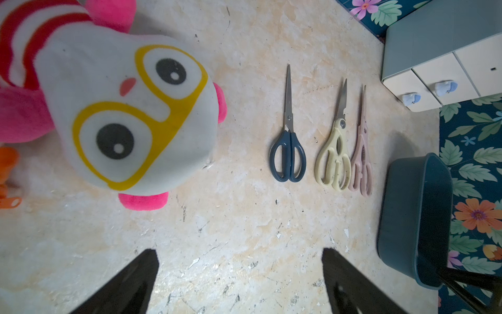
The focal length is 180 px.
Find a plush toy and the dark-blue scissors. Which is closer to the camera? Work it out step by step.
Plush toy: at (131, 101), depth ≈ 10.7 cm
Dark-blue scissors: at (288, 140), depth ≈ 25.8 cm
Comparison: 10.7 < 25.8
Closer to the camera: plush toy
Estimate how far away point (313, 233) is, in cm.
28.8
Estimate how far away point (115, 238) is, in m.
0.168
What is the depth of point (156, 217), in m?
0.185
